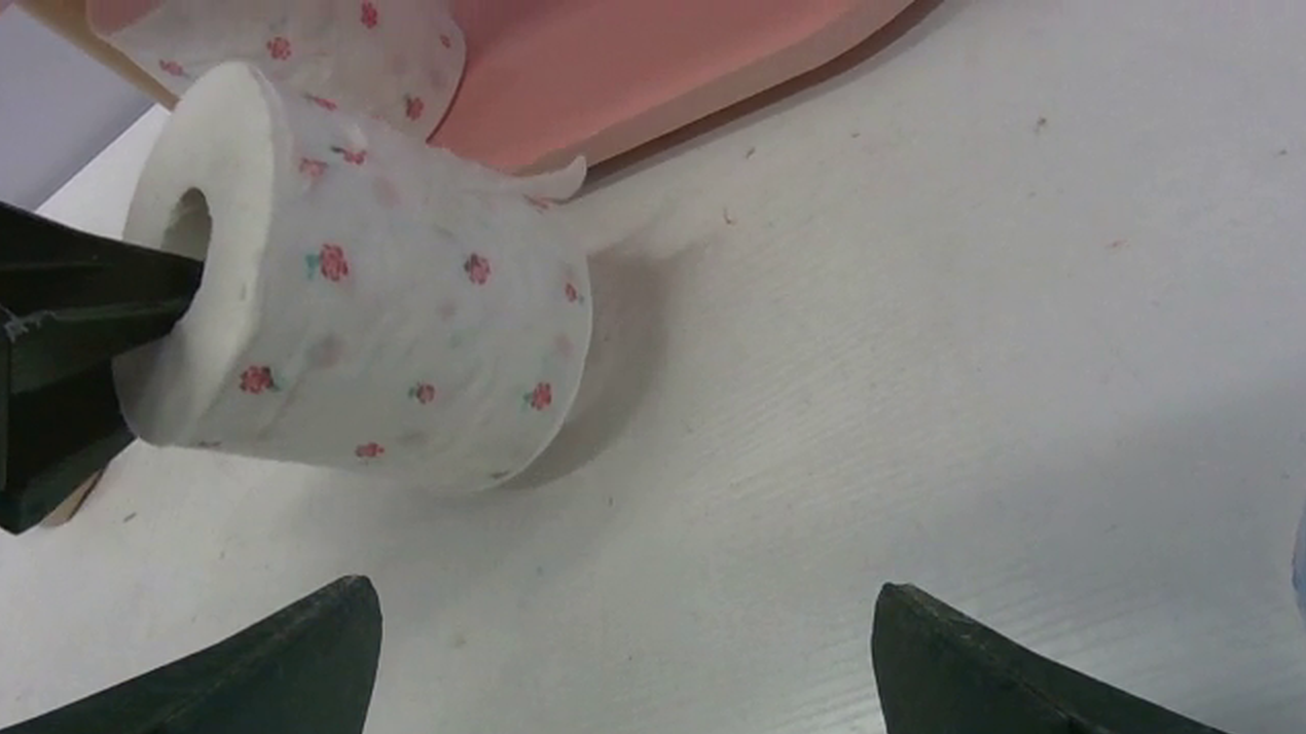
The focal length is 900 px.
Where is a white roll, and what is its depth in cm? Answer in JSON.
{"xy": [373, 350], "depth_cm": 24.9}
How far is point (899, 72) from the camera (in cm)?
31.9
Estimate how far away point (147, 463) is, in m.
0.510
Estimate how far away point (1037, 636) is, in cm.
23.8
